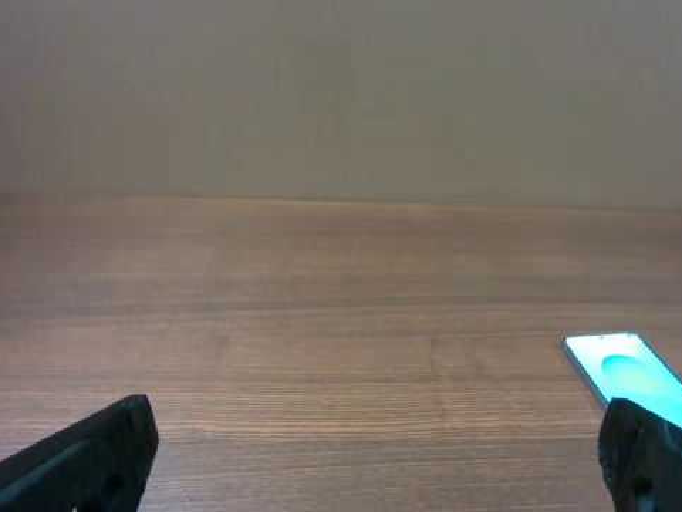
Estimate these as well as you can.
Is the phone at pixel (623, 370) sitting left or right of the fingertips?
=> right
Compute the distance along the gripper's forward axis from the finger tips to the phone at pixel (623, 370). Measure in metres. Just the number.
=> 0.209
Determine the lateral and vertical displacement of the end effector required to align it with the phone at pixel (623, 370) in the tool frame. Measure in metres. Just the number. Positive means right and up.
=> 0.183, -0.161
